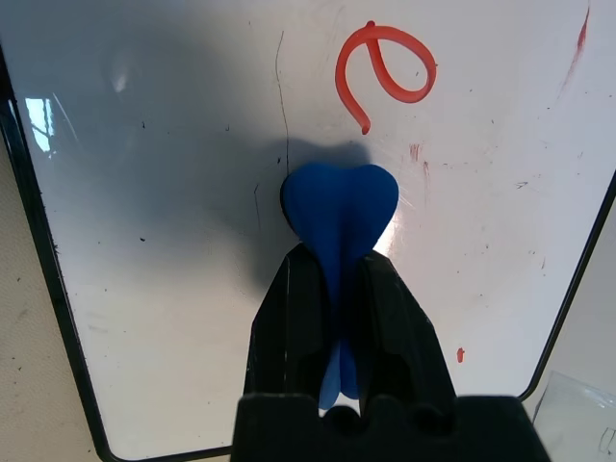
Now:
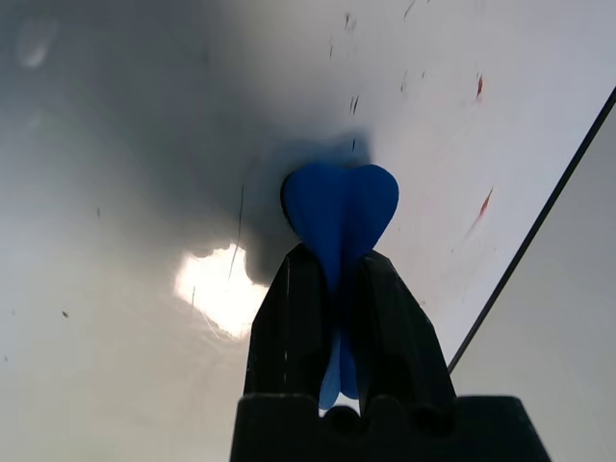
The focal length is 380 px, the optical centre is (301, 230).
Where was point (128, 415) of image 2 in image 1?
[223, 342]
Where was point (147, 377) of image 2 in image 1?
[232, 302]
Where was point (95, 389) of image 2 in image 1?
[188, 316]
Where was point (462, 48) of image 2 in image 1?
out of view
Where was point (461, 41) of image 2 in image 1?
out of view
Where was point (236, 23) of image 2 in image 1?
out of view
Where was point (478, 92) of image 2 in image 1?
out of view
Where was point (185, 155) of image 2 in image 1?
[212, 62]
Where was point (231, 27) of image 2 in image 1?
out of view
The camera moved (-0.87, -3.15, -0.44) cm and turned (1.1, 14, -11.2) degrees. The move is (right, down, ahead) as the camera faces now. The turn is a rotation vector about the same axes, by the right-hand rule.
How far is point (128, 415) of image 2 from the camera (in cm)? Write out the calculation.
Same point in image 1: (223, 342)
Lens distortion: small
With the camera's turn undone = (223, 342) rotated by (-1.1, -14, 11.2) degrees = (95, 332)
Disparity in y = 332 − 415 = -83 px
Pixels from centre = 332 − 230 = 102 px
Depth = (focal length × move down − pixels from centre × move ahead) / disparity = (380 × (-3.15) − 102 × (-0.44)) / (-83) = (-1197 − (-44.88)) / (-83) = -1152.12 / (-83) = 13.9 cm
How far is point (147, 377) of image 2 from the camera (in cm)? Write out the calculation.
Same point in image 1: (232, 302)
Lens distortion: small
With the camera's turn undone = (232, 302) rotated by (-1.1, -14, 11.2) degrees = (114, 290)
Disparity in y = 290 − 377 = -87 px
Pixels from centre = 290 − 230 = 60 px
Depth = (focal length × move down − pixels from centre × move ahead) / disparity = (380 × (-3.15) − 60 × (-0.44)) / (-87) = (-1197 − (-26.4)) / (-87) = -1170.6 / (-87) = 13.5 cm
